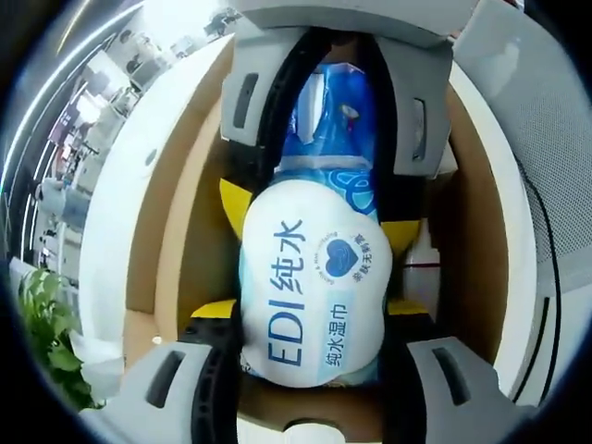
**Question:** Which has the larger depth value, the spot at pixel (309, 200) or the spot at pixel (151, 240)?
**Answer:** the spot at pixel (151, 240)

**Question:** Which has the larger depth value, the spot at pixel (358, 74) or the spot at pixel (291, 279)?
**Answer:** the spot at pixel (358, 74)

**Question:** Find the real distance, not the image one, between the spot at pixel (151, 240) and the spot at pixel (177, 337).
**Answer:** ~16.0 centimeters

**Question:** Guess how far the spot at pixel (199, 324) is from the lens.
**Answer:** ~7.0 centimeters

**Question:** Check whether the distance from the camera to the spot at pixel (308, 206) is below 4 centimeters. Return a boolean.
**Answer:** false

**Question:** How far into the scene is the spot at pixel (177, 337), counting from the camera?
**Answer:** ~7.1 centimeters

